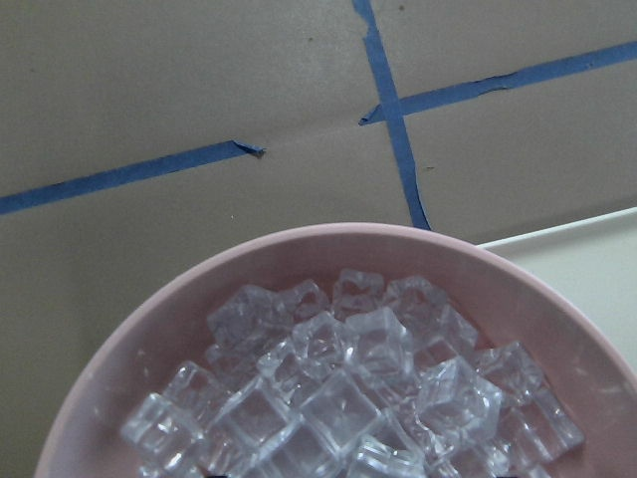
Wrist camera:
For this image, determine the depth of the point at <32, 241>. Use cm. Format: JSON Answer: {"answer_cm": 25.4}
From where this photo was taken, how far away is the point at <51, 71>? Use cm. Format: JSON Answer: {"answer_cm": 26.6}
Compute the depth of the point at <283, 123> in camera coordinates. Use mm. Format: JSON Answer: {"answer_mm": 258}
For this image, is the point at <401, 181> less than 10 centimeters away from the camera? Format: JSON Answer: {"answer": false}
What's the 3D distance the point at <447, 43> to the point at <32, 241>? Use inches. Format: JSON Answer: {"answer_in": 10.1}
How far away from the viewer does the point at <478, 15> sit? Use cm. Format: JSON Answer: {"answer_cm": 26.2}
